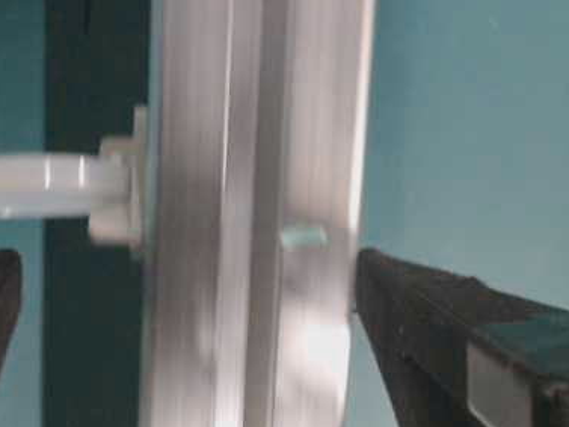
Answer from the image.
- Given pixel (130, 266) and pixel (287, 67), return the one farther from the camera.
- pixel (130, 266)
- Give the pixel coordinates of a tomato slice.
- I can't tell, because I don't see any tomato slice.
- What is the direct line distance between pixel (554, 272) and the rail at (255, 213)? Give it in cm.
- 8.9 centimeters
